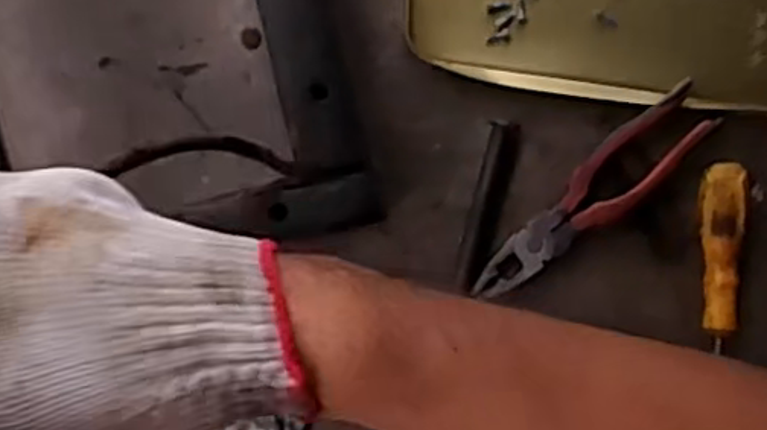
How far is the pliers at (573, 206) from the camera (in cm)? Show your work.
Edges: (478, 297), (692, 84)
Physical size parallel to the image plane ≈ 20.0 cm
Size in the image = √((692 - 478)² + (297 - 84)²) = 302 px
Focal length ≈ 960 px
Depth = focal length × physical size / size in the image = 960 × 20.0 / 302 = 63.6 cm
